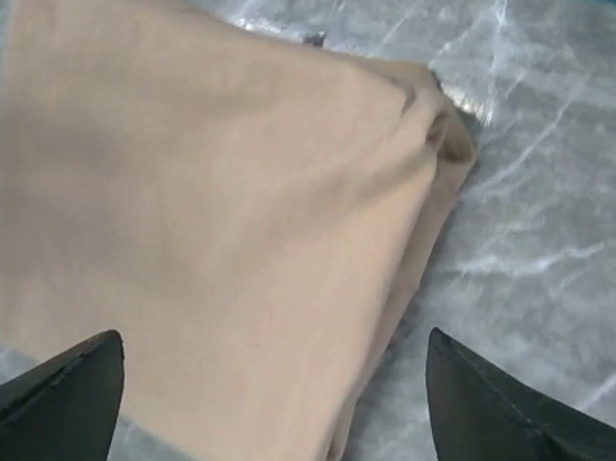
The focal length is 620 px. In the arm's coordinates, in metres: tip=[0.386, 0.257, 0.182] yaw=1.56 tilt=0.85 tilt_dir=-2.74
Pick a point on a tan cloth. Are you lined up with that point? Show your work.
Tan cloth: at (226, 195)
Where the gripper would land if it went straight down: (423, 274)
Gap right in the image ~ -0.092 m
Gap up in the image ~ 0.038 m
Image right, in the arm's axes = (cos(yaw), sin(yaw)) = (cos(1.56), sin(1.56)) = (0.011, 1.000)
Image up, in the arm's axes = (-sin(yaw), cos(yaw)) = (-1.000, 0.011)
Move = gap right * image right + gap up * image up = -0.092 * (0.011, 1.000) + 0.038 * (-1.000, 0.011) = (-0.039, -0.092) m
Goal = tip + move = (0.386, 0.257) + (-0.039, -0.092) = (0.347, 0.165) m
Distance to move = sqrt((-0.039)**2 + (-0.092)**2) = 0.100 m
Lined up (within 0.02 m)? 0.100 >= 0.02, so no
